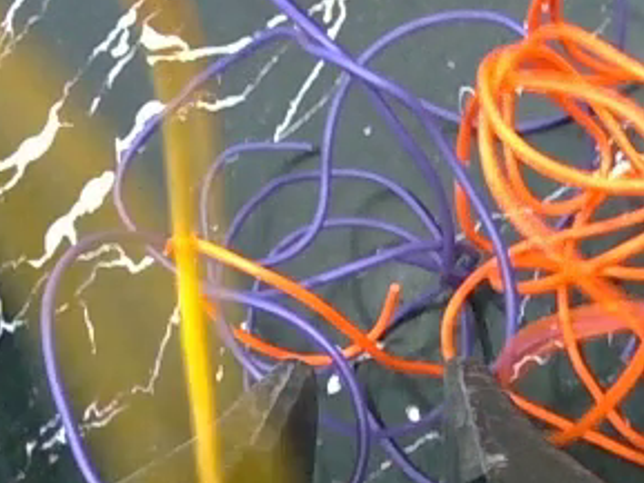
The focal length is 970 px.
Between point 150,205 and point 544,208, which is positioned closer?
point 544,208

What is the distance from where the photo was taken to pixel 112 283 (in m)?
0.258

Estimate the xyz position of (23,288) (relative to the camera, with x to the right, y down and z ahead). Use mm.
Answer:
(-82, 13, 277)

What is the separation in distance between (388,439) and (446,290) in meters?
0.033

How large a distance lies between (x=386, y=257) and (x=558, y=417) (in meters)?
0.054

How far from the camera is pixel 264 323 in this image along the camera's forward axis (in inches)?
8.84

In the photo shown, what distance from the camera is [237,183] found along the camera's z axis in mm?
243

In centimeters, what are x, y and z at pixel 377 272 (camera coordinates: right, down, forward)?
(1.3, 0.7, 21.1)

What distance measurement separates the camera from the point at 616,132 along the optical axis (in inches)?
6.83

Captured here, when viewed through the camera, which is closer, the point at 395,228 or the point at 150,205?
the point at 395,228

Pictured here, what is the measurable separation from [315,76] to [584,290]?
0.317 ft

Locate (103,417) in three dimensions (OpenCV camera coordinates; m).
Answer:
(-0.053, 0.044, 0.244)

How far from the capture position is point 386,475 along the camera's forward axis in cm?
19.5

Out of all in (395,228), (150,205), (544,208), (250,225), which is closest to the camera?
(544,208)

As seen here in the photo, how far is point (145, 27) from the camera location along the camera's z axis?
28.2 centimetres

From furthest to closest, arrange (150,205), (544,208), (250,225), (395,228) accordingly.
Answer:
1. (150,205)
2. (250,225)
3. (395,228)
4. (544,208)

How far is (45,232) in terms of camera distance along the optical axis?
10.98 inches

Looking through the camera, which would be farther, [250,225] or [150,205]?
[150,205]

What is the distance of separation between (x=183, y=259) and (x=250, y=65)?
0.173ft

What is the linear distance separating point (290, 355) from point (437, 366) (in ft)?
0.120

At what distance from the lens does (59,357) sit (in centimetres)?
26.0

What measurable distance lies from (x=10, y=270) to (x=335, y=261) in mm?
112

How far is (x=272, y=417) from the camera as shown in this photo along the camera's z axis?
12.0 cm
